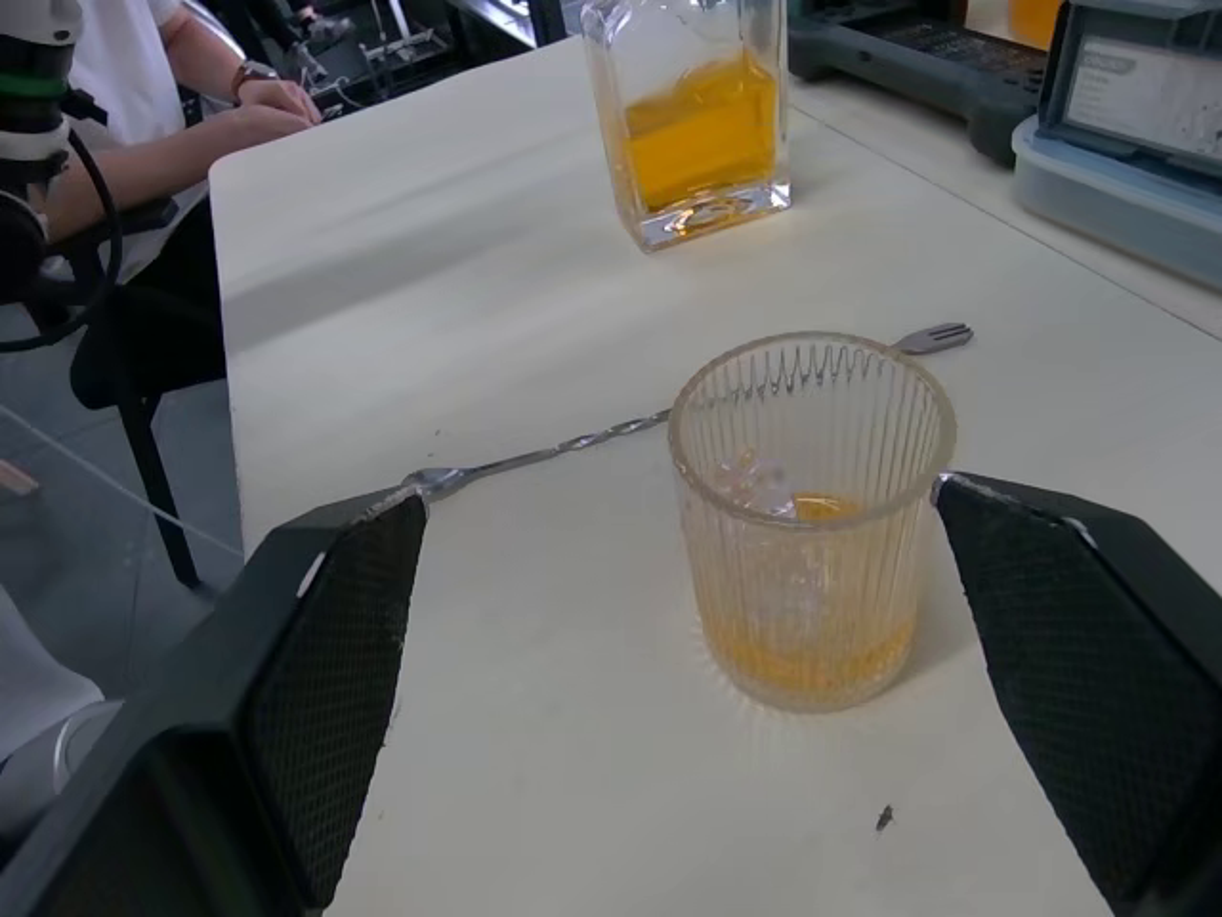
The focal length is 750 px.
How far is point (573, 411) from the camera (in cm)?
33.5
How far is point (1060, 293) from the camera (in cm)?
33.6
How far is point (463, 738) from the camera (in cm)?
23.7
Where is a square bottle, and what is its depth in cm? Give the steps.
Position in the image: (692, 119)
Endpoints: (602, 126), (785, 119)
Span in pixels = sqrt((785 - 602)**2 + (126 - 119)**2) = 183 px
Real span ~ 9.5 cm
Distance from the camera = focal length * real span / span in pixels = 750 * 9.5 / 183 = 38.9 cm
